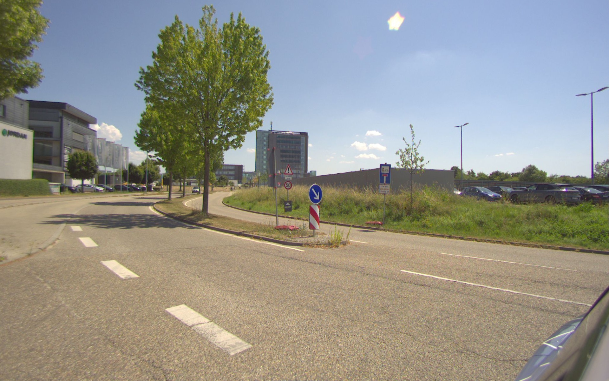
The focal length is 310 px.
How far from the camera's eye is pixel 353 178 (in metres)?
26.3

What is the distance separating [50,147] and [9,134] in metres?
53.8

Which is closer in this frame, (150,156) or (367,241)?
(367,241)

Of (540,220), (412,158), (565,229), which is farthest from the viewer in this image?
(412,158)

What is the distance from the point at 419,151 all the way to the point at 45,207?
21.5 meters

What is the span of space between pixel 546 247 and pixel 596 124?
27344mm

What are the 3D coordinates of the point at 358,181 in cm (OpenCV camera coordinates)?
(467, -44, 2547)

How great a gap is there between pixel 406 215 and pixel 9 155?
38.3 meters

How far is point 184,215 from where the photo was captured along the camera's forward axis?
15.5m

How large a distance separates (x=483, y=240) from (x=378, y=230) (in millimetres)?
4054

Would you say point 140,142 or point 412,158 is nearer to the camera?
point 412,158

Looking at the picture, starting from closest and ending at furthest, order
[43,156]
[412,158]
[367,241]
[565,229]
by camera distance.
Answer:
[367,241] < [565,229] < [412,158] < [43,156]

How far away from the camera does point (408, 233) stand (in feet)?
43.2

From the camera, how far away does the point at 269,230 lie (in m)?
10.8

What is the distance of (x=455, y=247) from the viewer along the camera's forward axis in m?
9.84

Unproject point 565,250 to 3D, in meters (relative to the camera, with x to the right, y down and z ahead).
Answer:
(8.49, 1.97, 10.08)

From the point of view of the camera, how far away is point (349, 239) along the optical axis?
996 cm

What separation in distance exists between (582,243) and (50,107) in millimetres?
96546

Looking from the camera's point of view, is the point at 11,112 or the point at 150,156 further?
the point at 11,112

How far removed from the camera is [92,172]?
131 ft

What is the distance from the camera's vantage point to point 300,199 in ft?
32.4

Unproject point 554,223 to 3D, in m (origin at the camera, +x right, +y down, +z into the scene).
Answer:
(9.90, 1.38, 12.25)

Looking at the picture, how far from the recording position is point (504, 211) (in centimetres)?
1378
